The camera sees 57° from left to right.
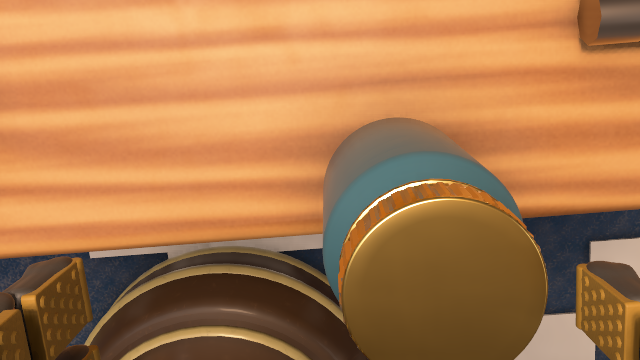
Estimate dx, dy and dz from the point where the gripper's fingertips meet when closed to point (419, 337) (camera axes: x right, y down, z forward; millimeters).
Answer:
(24, 8, 2)

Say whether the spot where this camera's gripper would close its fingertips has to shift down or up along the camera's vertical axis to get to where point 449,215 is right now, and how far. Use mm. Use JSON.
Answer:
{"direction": "up", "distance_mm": 27}

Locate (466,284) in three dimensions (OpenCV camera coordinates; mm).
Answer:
(40, 29, 163)

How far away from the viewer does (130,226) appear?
288 millimetres

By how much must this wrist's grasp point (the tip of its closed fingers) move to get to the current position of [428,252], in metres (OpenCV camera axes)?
(0.026, -0.017, -0.004)

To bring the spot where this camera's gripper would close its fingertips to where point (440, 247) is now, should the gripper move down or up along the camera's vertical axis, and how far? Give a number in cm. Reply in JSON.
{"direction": "up", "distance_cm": 1.8}

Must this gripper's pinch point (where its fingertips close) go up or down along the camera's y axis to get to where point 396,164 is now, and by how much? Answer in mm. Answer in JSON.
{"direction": "up", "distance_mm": 41}

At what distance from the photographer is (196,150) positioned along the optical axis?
27.9 cm

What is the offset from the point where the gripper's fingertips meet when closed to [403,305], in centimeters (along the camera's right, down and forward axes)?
(1.9, -0.2, 0.0)

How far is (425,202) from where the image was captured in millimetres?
158

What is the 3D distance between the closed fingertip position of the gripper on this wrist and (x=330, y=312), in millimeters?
824

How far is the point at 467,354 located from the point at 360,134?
0.113m

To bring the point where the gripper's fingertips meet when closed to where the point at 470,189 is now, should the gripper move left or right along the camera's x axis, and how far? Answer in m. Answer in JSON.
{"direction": "right", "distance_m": 0.039}

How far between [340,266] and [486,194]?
1.83 inches

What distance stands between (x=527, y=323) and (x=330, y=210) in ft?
0.231

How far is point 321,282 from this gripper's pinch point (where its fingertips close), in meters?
0.883

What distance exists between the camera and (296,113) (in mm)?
274

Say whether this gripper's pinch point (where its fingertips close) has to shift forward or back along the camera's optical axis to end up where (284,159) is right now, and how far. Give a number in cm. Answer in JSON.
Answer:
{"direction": "forward", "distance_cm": 11.5}

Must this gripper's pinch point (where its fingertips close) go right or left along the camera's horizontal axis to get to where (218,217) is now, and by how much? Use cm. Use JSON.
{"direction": "left", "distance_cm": 5.3}

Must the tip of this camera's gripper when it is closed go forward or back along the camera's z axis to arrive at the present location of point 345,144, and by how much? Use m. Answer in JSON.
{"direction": "forward", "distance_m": 0.095}
